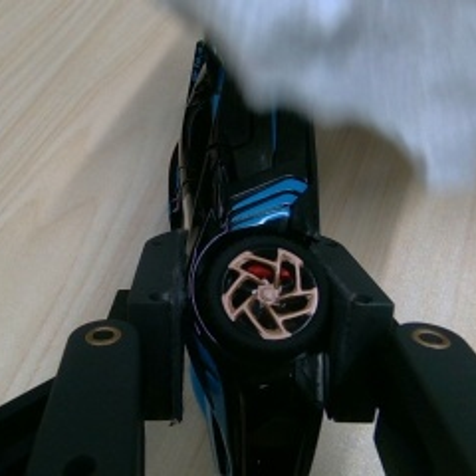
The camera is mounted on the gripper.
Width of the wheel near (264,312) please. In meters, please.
0.023 m

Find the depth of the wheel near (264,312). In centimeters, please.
7.9 cm

